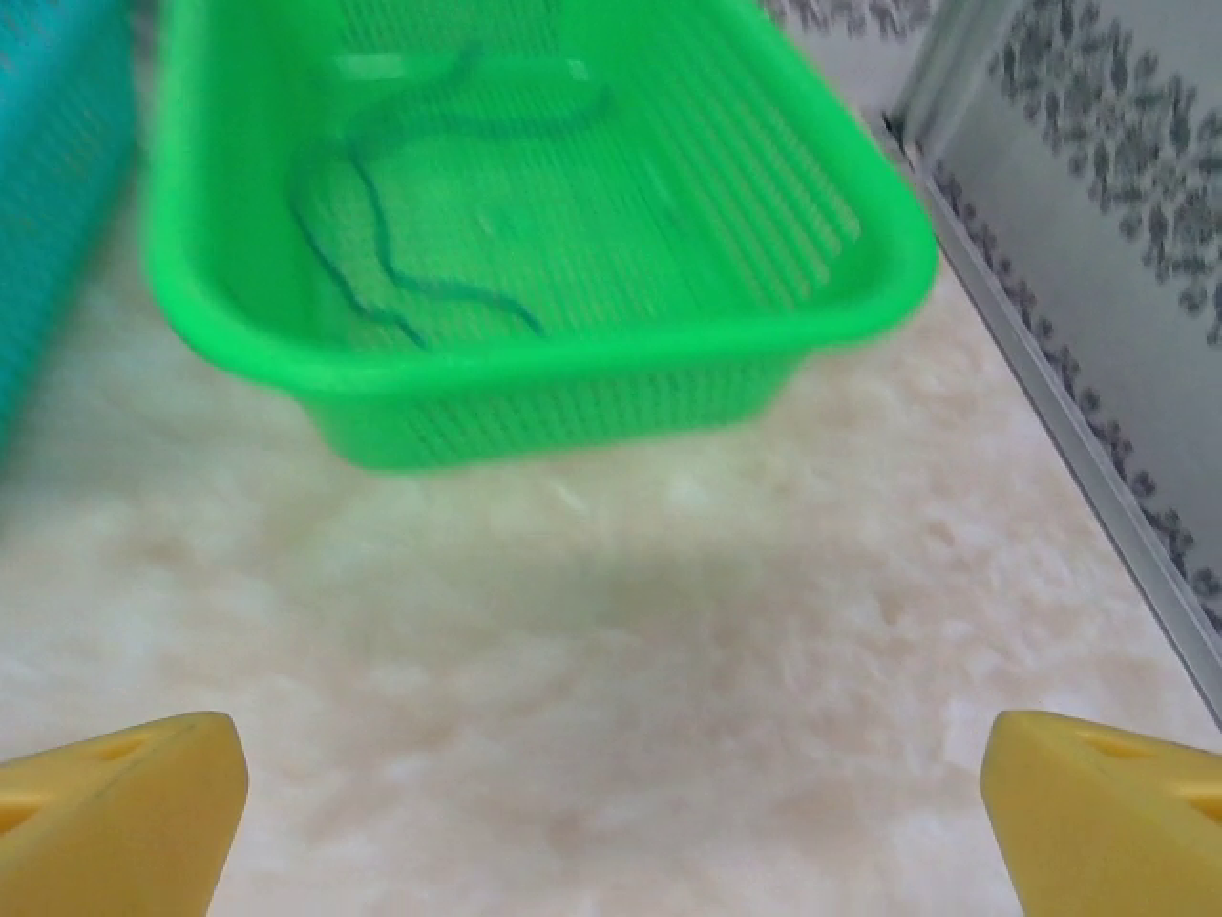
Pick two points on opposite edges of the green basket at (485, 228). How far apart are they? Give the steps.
Physical span ≈ 26.0 cm
Opposite edges: (147, 234), (930, 234)
Span in the image = 930 - 147 = 783 px
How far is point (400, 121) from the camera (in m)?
0.434
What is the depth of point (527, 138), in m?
0.442
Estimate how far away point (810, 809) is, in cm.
24.3
